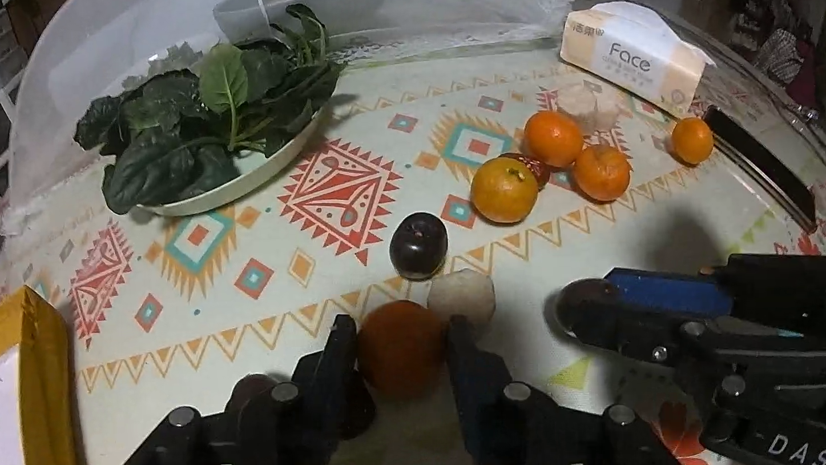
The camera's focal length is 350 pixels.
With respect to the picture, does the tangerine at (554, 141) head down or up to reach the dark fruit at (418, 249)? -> Down.
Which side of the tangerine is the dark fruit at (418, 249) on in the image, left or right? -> Left.
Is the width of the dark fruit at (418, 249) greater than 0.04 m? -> No.
